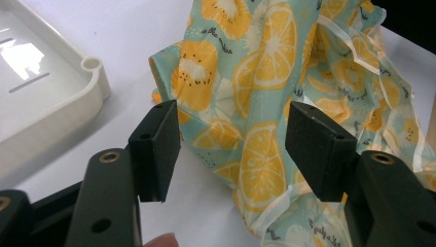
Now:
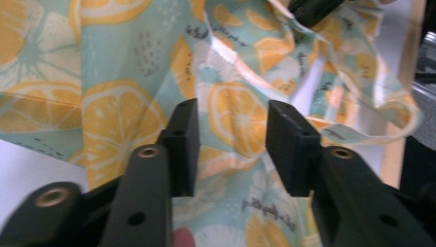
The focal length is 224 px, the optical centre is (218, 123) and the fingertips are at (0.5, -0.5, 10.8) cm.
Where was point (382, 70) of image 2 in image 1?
[422, 141]
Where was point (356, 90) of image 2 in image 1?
[396, 148]
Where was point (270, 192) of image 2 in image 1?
[320, 216]
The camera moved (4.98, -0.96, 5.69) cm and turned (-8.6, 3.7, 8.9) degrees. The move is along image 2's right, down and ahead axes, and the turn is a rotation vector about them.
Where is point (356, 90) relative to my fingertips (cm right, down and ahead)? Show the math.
In image 1: (396, 148)
Lens distortion: small, but there's too little parallax to triangulate reliably
Depth by eye ≈ 19.0 cm
Right of the camera = (x − centre x) × depth ÷ focal length = (356 − 218) × 19.0 ÷ 224 = 11.7 cm
Down from the camera = (y − centre y) × depth ÷ focal length = (90 − 123) × 19.0 ÷ 224 = -2.8 cm
From the fingertips = (right, down, depth) − fingertips = (11.7, -2.8, 19.0) − (0.5, -0.5, 10.8) = (11.2, -2.3, 8.2) cm
Between the fingers? no
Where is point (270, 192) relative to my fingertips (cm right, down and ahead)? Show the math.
In image 1: (320, 216)
Lens distortion: small
Corrected for the turn = (320, 216) rotated by (8.6, -3.7, -8.9) degrees = (309, 162)
Shift in x = 309 − 270 = 39 px
Pixels from centre = 309 − 218 = 91 px
Depth = (focal length × move right − pixels from centre × move ahead) ÷ shift = (224 × 4.98 − 91 × 5.69) ÷ 39 = (1115.52 − 517.79) ÷ 39 = 597.73 ÷ 39 = 15.3 cm
Right of the camera = (x − centre x) × depth ÷ focal length = (270 − 218) × 15.3 ÷ 224 = 3.6 cm
Down from the camera = (y − centre y) × depth ÷ focal length = (192 − 123) × 15.3 ÷ 224 = 4.7 cm
From the fingertips = (right, down, depth) − fingertips = (3.6, 4.7, 15.3) − (0.5, -0.5, 10.8) = (3.1, 5.2, 4.5) cm
Between the fingers? no
